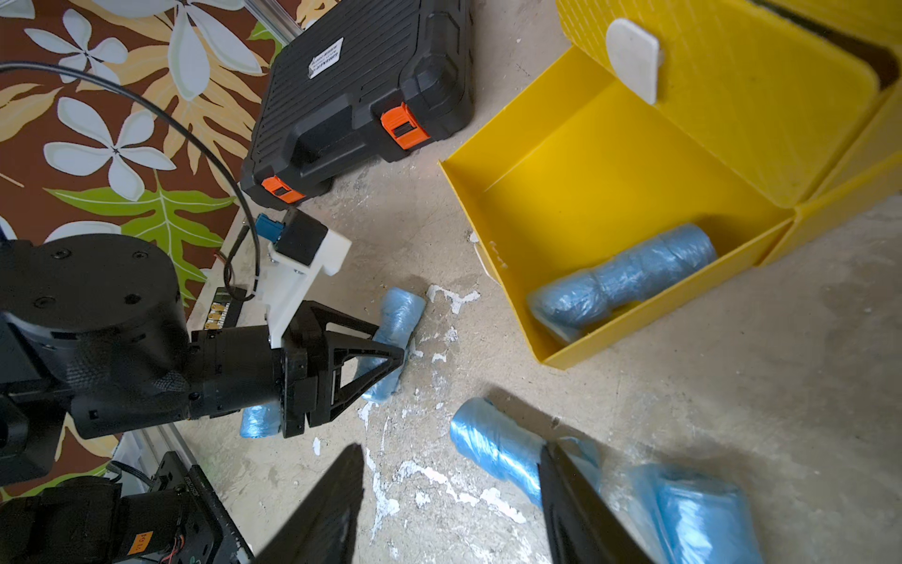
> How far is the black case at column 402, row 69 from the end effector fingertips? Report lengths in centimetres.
~35.2 cm
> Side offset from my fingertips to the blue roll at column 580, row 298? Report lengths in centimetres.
right: 8.5 cm
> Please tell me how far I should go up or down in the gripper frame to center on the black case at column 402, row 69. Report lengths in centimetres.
up: 12.5 cm
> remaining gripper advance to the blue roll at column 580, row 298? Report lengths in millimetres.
~120 mm
